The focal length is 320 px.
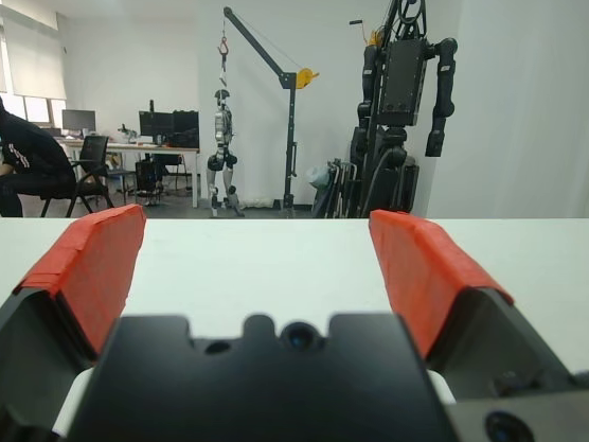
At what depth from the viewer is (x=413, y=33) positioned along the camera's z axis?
1.90 m

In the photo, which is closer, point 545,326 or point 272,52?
point 545,326

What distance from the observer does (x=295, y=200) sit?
3739 millimetres

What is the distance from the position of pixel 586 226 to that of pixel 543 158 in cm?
217.3

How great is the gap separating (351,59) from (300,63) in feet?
1.63

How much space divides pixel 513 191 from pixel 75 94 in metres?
5.28

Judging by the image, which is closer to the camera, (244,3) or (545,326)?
(545,326)

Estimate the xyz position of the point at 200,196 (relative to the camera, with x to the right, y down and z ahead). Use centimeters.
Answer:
(-123.3, -32.5, 412.0)

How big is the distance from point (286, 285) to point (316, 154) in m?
3.31

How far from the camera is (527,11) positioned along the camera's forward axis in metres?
2.38

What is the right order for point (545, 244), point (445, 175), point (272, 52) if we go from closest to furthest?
1. point (545, 244)
2. point (445, 175)
3. point (272, 52)

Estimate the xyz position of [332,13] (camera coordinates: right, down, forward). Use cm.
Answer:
(34.5, -196.8, 323.8)

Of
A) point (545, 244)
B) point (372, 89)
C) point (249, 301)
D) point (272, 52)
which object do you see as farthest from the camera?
point (272, 52)

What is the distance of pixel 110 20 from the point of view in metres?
4.08

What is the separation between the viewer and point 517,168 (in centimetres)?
267.9

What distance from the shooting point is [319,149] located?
11.761 ft

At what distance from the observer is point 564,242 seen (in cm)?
70.3

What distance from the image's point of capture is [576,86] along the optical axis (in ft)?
8.27

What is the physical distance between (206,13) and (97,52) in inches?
79.06

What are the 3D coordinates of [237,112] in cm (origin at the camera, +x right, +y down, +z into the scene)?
(-61.5, -116.2, 348.1)

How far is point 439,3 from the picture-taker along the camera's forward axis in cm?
261.8

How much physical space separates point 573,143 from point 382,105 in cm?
172.1
